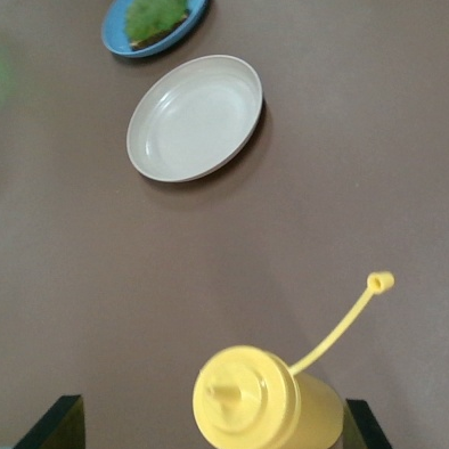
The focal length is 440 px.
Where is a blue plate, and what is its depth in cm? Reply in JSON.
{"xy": [115, 40], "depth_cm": 72.4}
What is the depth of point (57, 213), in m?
0.64
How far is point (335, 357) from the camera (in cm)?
40.6
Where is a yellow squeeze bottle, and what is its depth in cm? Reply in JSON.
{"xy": [258, 408], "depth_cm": 24.2}
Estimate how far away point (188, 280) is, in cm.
50.2
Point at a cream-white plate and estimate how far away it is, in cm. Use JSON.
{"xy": [194, 120], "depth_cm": 59.3}
